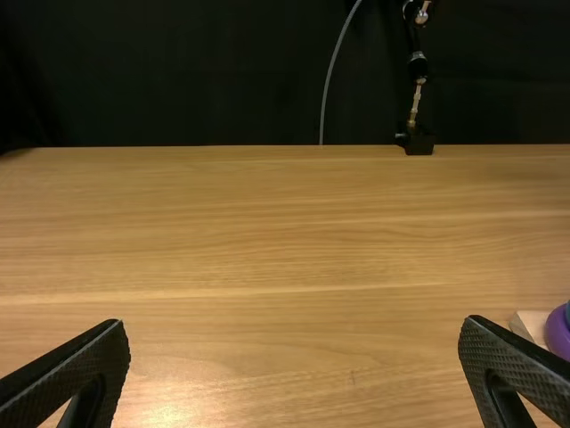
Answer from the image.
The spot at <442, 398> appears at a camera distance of 230 millimeters.
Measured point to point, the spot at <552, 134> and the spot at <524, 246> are 542 millimeters apart.
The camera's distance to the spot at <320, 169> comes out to 526 millimeters.
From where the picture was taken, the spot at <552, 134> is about 756 millimeters away.
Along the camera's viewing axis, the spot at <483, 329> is 73 millimeters out.
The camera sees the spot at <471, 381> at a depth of 76 millimeters.
